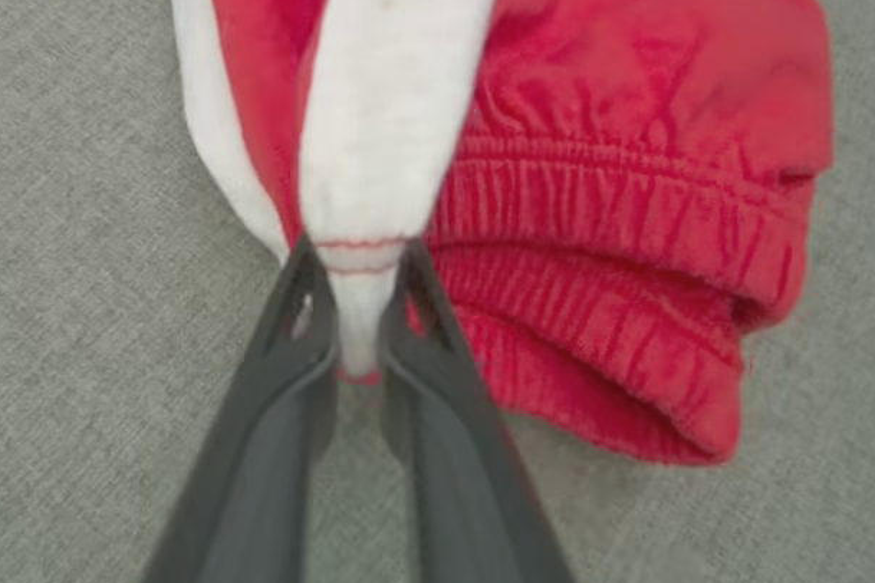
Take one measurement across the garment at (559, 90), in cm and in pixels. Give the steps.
Actual span: about 13.1 cm
Endpoints: (184, 90), (828, 90)
Span in the image = 828 - 184 = 644 px
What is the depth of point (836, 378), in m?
0.154
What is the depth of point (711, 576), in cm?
13.5
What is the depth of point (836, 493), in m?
0.144
